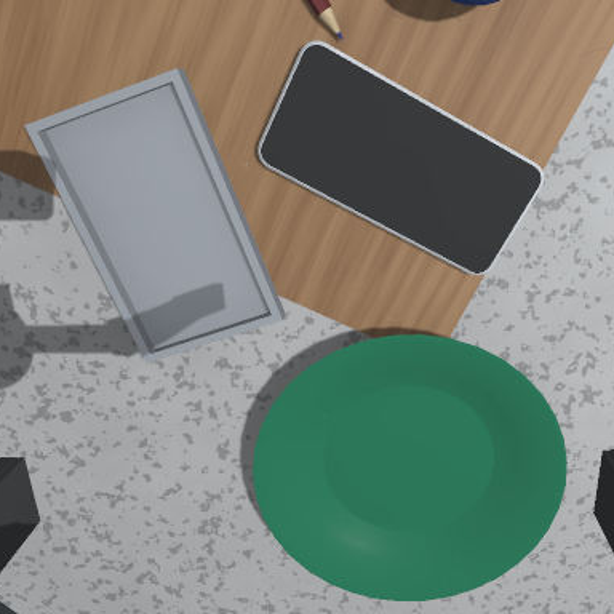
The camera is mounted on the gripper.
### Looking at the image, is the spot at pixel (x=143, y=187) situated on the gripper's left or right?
left

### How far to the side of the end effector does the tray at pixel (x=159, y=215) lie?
12.0cm to the left

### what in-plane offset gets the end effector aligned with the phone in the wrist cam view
2.3cm to the right, then 3.2cm up

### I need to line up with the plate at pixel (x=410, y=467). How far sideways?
3.4cm to the right

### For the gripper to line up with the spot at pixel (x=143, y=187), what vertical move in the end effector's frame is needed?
1.6cm up

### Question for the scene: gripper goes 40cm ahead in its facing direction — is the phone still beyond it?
no

